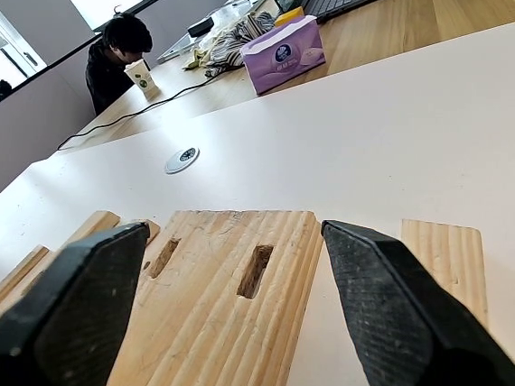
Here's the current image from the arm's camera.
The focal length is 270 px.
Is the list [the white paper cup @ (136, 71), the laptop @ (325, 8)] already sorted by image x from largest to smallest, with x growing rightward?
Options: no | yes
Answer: no
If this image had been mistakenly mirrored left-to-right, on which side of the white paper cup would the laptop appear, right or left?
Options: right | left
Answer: left
